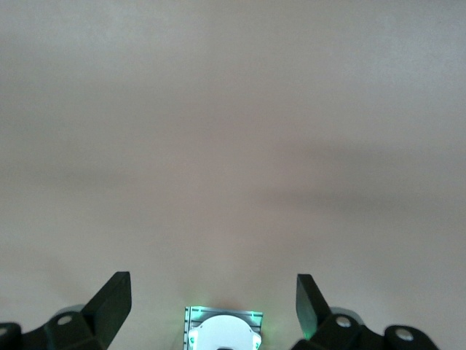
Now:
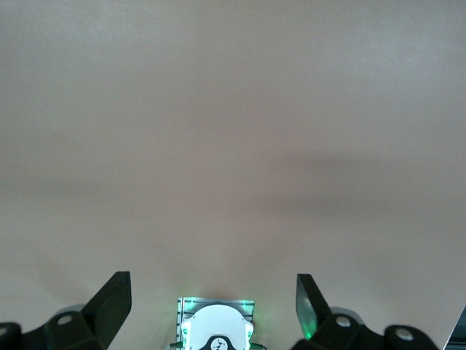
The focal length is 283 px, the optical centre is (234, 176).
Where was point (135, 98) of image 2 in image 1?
[144, 108]
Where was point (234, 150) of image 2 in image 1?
[244, 161]
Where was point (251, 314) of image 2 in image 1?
[259, 325]
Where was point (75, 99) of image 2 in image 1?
[84, 108]
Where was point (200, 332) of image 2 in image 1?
[207, 342]
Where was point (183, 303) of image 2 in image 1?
[191, 312]
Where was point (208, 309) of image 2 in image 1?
[215, 319]
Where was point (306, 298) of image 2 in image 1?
on the gripper
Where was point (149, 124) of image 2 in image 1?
[158, 133]
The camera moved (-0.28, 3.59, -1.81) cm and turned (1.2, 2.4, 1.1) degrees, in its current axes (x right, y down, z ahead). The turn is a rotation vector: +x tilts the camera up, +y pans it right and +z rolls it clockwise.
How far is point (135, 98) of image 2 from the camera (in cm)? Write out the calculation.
Match in image 1: (144, 108)
Lens distortion: small
Corrected for the turn = (144, 108) rotated by (-1.2, -2.4, -1.1) degrees = (130, 115)
Disparity in y = 115 − 98 = 17 px
Pixels from centre = 115 − 176 = -61 px
Depth = (focal length × move down − pixels from centre × move ahead) / disparity = (283 × 3.59 − (-61) × (-1.81)) / 17 = (1015.97 − 110.41) / 17 = 905.56 / 17 = 53.3 cm
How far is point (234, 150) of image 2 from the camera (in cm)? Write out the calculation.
Match in image 1: (244, 161)
Lens distortion: small
Corrected for the turn = (244, 161) rotated by (-1.2, -2.4, -1.1) degrees = (232, 167)
Disparity in y = 167 − 150 = 17 px
Pixels from centre = 167 − 176 = -9 px
Depth = (focal length × move down − pixels from centre × move ahead) / disparity = (283 × 3.59 − (-9) × (-1.81)) / 17 = (1015.97 − 16.29) / 17 = 999.68 / 17 = 58.8 cm
